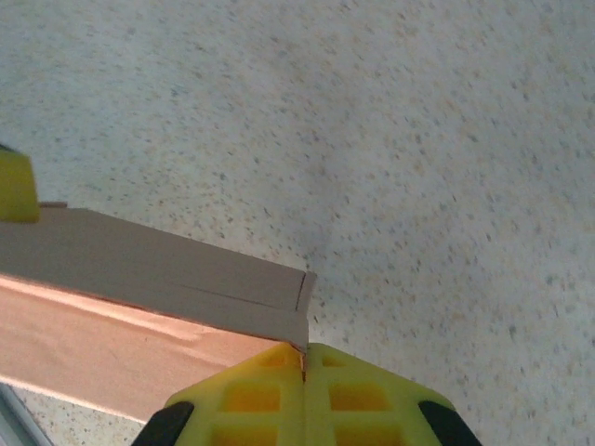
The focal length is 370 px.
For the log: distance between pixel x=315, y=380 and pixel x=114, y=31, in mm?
I'd say 305 millimeters.
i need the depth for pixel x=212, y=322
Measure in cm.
I'd say 8.9 centimeters.
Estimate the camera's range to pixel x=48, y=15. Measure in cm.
I'd estimate 29.5 centimeters.
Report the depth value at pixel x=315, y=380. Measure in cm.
Approximately 7.0 centimeters.
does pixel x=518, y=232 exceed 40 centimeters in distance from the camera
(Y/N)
N
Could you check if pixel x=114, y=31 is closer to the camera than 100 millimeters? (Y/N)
N
